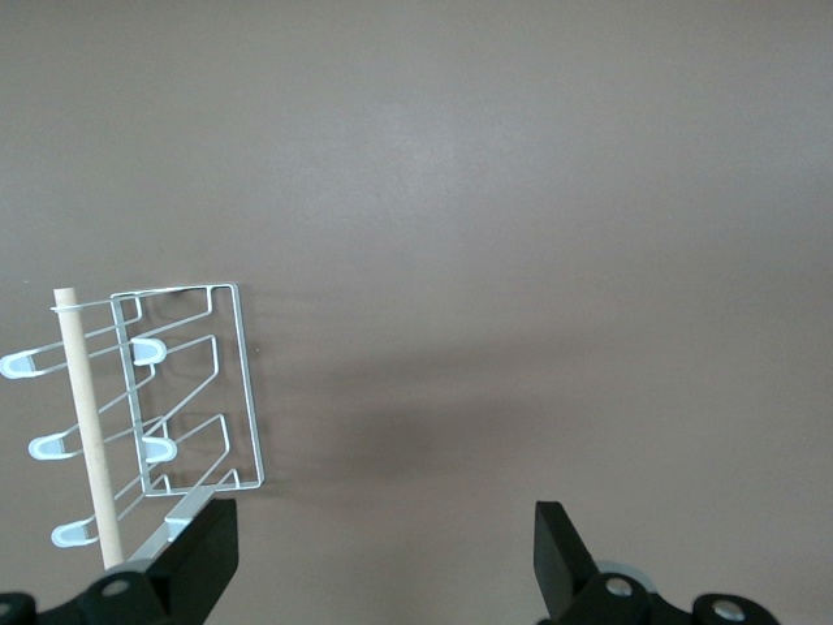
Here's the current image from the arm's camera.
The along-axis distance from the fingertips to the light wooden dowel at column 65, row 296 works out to 20.6 centimeters.
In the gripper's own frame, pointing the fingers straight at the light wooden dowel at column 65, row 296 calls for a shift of 24.9 centimeters to the left and 6.0 centimeters up.
